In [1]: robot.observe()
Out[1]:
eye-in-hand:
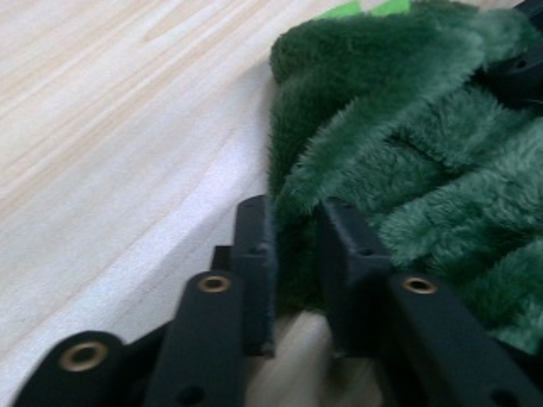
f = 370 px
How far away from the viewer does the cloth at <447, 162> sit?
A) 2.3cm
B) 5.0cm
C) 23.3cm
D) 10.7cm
D)
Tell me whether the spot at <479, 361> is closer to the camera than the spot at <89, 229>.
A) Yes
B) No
A)
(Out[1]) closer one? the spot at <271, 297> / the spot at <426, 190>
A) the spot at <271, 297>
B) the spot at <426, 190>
A)
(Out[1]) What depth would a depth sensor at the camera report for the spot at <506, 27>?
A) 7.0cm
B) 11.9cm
B)
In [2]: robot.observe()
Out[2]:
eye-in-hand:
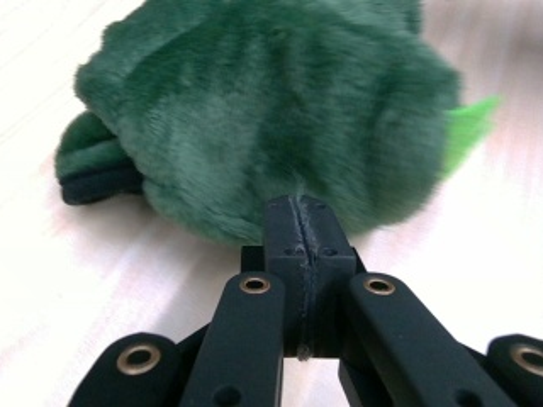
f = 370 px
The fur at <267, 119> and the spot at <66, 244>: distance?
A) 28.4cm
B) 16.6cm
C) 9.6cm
C)
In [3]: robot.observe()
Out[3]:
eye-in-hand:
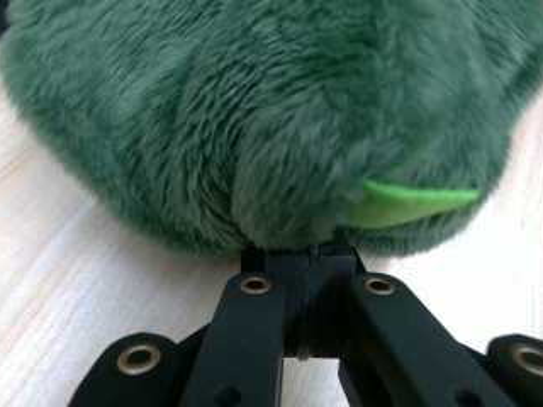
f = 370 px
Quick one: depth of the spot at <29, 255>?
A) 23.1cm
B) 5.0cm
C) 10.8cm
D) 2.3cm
C)
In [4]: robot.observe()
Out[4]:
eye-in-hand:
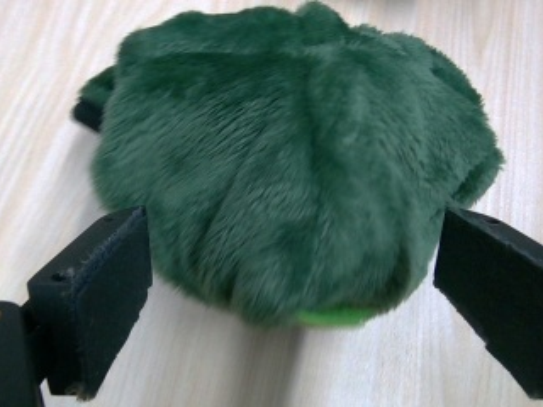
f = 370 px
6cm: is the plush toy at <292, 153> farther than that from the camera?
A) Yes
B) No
A)
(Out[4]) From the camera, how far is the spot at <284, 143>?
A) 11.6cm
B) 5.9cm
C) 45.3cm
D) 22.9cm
A)
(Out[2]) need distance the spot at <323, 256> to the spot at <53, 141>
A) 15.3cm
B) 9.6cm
A)
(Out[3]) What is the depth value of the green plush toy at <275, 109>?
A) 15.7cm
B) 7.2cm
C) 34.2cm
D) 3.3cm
B)
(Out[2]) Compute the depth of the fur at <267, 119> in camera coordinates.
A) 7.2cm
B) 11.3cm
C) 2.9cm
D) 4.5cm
B)
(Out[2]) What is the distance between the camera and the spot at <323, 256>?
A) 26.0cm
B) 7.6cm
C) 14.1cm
B)
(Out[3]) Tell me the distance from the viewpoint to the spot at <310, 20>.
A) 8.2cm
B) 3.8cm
A)
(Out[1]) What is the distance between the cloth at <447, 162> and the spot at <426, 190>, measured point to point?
1.6cm
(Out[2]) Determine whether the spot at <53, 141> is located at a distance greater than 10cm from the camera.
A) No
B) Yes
B)
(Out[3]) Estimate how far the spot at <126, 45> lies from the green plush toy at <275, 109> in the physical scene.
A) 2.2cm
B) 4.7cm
B)
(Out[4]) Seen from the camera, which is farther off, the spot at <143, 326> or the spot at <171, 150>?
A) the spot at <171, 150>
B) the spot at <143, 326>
B)
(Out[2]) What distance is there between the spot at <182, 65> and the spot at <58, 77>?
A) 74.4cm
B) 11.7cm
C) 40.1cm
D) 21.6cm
B)
